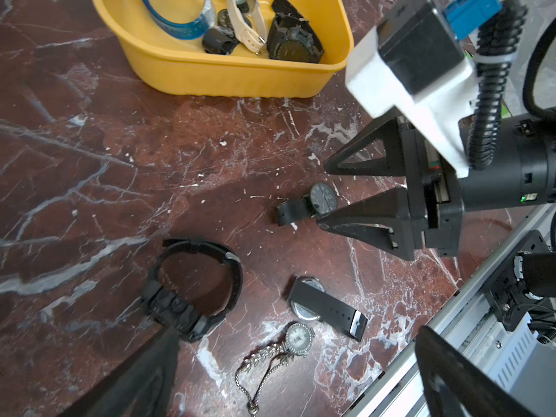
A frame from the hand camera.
- camera distance difference the spot at pixel x=41, y=280 vs the spot at pixel x=505, y=41: 10 centimetres
- the yellow storage box at x=219, y=75 camera range: 23 centimetres
- foreground pick, the spot at pixel x=89, y=34 vs the spot at pixel x=63, y=181: the spot at pixel x=63, y=181
- the spot at pixel x=35, y=257 camera distance: 19 centimetres
- range to the spot at pixel x=228, y=268: 23 centimetres
- point-to-point distance the yellow storage box at x=219, y=75–the spot at pixel x=89, y=34: 14 centimetres
